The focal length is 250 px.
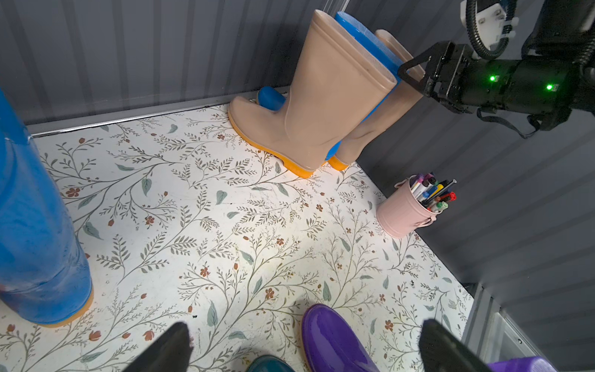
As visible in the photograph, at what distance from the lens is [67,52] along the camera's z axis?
1.241 ft

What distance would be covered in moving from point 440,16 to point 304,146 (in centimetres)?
37.6

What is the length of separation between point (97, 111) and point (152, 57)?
137 millimetres

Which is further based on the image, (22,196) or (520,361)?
(520,361)

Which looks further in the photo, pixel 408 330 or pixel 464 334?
pixel 464 334

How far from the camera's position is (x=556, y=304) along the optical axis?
0.53m

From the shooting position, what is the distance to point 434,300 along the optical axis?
539 millimetres

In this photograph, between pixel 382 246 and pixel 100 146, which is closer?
pixel 100 146

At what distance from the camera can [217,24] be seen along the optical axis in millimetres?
498

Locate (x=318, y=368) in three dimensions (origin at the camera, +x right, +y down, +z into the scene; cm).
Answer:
(2.9, 23.6, 34.3)

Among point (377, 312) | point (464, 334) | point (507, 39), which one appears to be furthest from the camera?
point (464, 334)

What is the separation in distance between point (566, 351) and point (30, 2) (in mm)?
1118

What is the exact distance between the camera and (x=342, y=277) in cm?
47.6

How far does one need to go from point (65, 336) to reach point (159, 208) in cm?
17.7

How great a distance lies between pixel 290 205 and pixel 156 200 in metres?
0.24

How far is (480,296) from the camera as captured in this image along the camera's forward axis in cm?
61.1

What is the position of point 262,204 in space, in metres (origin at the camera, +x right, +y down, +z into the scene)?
(-0.068, 0.035, 0.492)

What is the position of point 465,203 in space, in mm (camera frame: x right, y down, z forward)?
(404, 40, 593)

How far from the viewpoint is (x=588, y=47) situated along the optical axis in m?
0.25

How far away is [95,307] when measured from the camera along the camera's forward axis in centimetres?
30.8

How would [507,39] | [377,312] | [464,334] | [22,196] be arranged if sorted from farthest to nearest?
[464,334] → [377,312] → [507,39] → [22,196]

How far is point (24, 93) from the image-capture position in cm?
38.1

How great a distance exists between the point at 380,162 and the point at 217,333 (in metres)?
0.57
